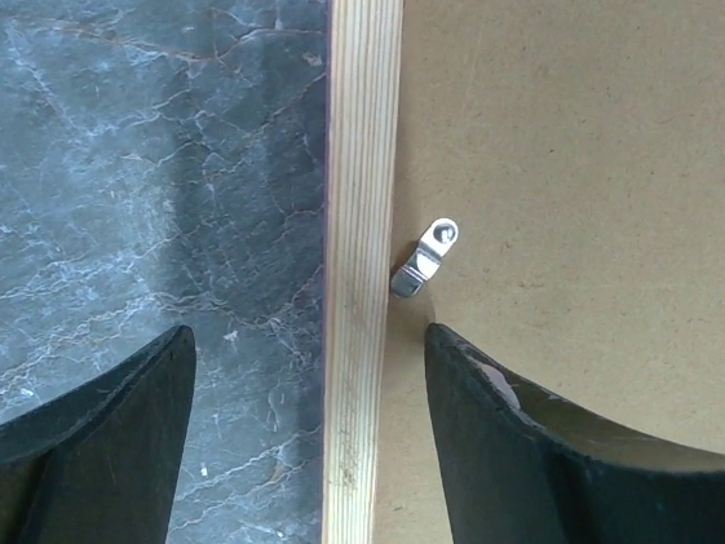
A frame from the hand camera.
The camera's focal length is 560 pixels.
Question: Please give distance of the backing board near (637, 151) from the point at (330, 530).
Answer: 14.4 centimetres

Question: Could you work out the distance between the metal clip near (423, 259) and the point at (155, 494)?
Answer: 8.9 centimetres

Question: Note to self: check how much farther the point at (231, 123) is from the camera than the point at (155, 494).
Answer: 3.2 centimetres

Question: Estimate depth: the metal clip near (423, 259).
Answer: 15.6 centimetres

Question: Distance of the backing board near (637, 151) from the lens?
Answer: 15.3 centimetres

